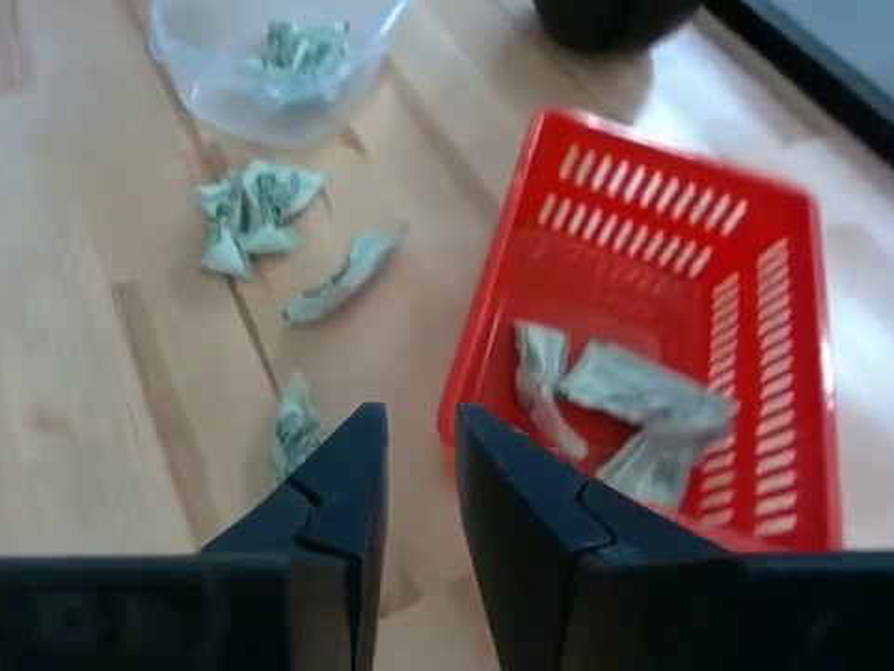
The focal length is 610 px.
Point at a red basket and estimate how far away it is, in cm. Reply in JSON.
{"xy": [654, 254], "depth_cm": 26.8}
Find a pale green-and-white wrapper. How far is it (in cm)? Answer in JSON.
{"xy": [373, 245], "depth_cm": 26.1}
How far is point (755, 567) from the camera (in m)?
0.040
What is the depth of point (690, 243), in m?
0.259
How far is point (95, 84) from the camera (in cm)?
30.0
